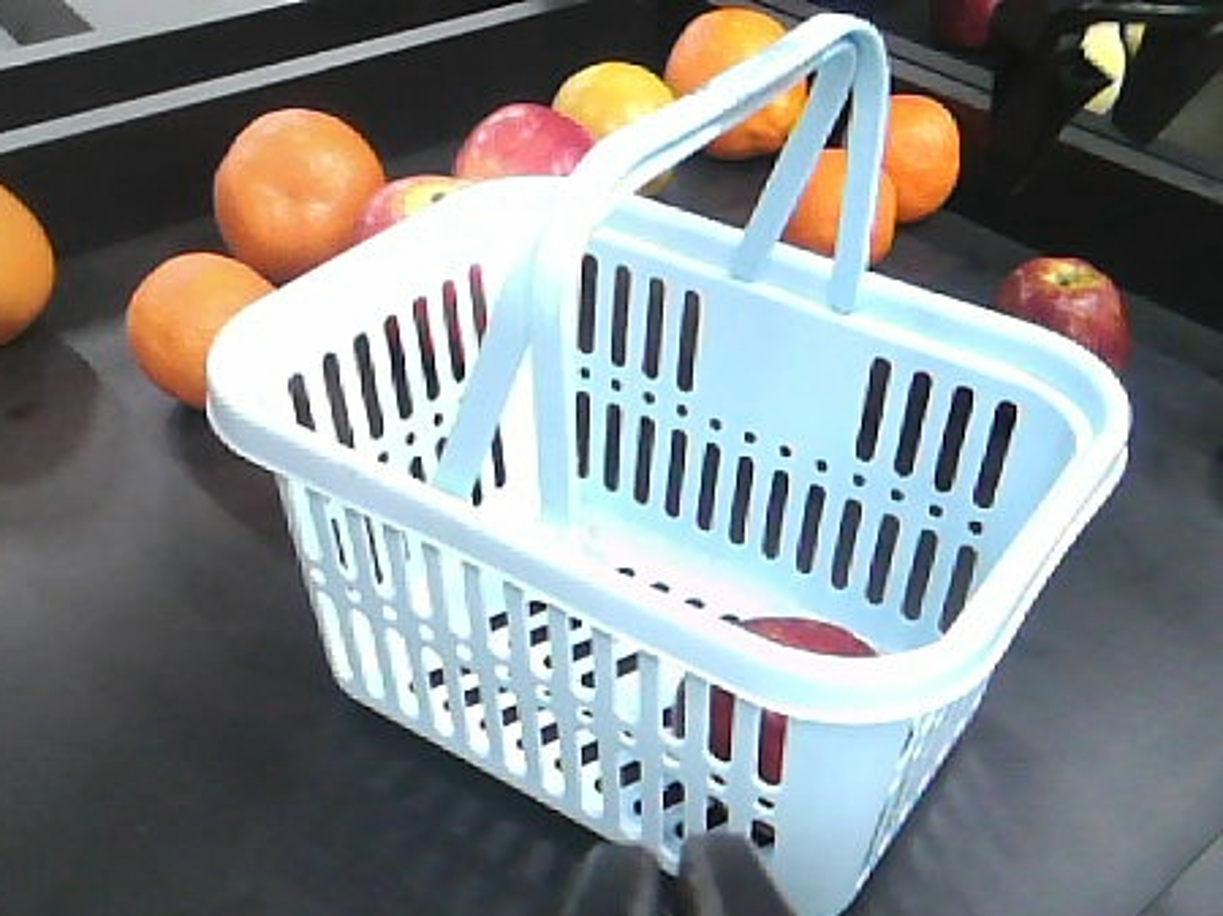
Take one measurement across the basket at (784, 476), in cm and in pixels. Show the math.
Real size ≈ 28.0 cm
Edges: (368, 704), (1050, 332)
Size in pixels = √((1050 − 368)² + (704 − 332)²) = 777 px
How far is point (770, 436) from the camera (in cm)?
54.0
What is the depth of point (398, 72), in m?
0.848
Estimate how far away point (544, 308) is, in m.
0.322
